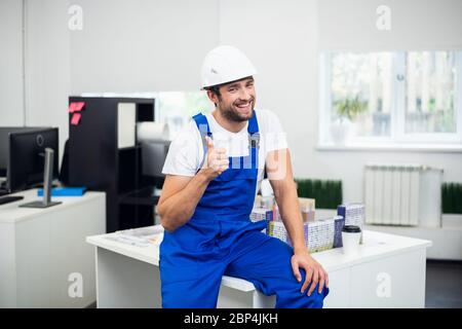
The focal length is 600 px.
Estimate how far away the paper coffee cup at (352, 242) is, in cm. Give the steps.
Opposite edges: (351, 224), (351, 255)
True size: about 12.7 cm
Size in pixels = 255 - 224 = 31 px
Depth = focal length * true size / size in pixels = 600 * 12.7 / 31 = 245.8 cm
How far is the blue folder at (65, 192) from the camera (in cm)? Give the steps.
Opposite edges: (37, 192), (86, 191)
True size: about 33.6 cm
Size in pixels = sqrt((86 - 37)^2 + (192 - 191)^2) = 49 px
Depth = focal length * true size / size in pixels = 600 * 33.6 / 49 = 411.4 cm
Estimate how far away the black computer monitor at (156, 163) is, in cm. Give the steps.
Opposite edges: (166, 140), (157, 187)
True size: about 36.1 cm
Size in pixels = sqrt((166 - 157)^2 + (187 - 140)^2) = 48 px
Depth = focal length * true size / size in pixels = 600 * 36.1 / 48 = 451.2 cm
